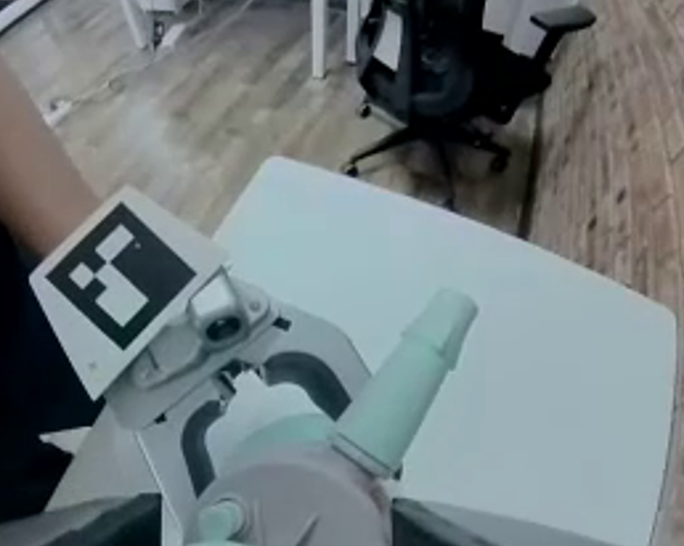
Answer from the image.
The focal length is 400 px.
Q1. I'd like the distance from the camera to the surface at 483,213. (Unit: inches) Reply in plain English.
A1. The distance from the camera to the surface at 483,213 is 58.8in.

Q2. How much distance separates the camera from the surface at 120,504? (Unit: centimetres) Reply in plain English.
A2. From the lens, the surface at 120,504 is about 7.2cm away.

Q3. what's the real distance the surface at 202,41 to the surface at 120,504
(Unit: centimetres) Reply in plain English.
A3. A straight line from the surface at 202,41 to the surface at 120,504 would be 255.3cm long.

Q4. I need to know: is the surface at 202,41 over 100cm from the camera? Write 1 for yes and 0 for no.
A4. 1

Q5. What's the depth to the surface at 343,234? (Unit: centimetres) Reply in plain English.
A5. The range from the camera to the surface at 343,234 is 48.9cm.

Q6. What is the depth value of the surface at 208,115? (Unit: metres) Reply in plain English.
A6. From the viewpoint of this photo, the surface at 208,115 is 1.735m away.

